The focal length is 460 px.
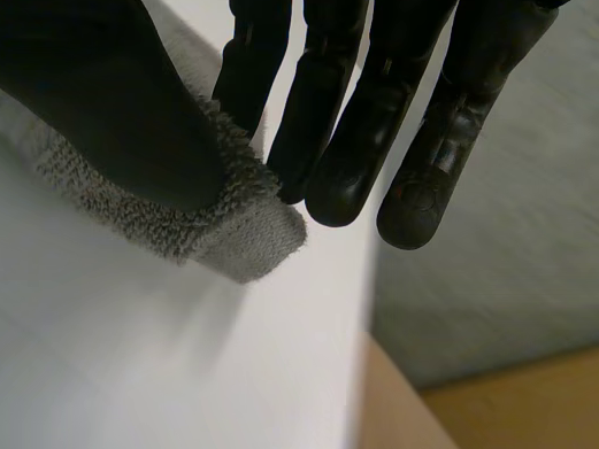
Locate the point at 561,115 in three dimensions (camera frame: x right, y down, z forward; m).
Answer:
(0.327, -0.137, 0.590)

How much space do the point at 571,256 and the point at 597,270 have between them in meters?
0.042

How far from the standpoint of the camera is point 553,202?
656mm

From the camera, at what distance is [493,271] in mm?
753

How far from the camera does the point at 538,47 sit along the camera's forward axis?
21.78 inches

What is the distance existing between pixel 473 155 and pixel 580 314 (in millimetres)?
333

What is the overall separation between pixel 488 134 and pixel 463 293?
29.7 cm

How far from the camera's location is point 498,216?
69.3 cm

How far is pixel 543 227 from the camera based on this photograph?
2.238 feet

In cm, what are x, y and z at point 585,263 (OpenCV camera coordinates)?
(42.3, 5.8, 69.5)

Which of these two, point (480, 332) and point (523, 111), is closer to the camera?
point (523, 111)

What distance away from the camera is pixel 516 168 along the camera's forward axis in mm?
642

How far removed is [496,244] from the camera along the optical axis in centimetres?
72.1

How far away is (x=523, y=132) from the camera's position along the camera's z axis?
613mm

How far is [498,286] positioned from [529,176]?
0.210 metres

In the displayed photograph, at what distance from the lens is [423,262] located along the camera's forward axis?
0.789 m

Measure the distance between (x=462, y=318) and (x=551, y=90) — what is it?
0.422 meters

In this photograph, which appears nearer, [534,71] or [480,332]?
[534,71]

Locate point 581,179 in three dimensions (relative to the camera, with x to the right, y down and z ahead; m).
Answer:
(0.374, -0.059, 0.628)

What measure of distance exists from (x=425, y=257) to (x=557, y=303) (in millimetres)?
215
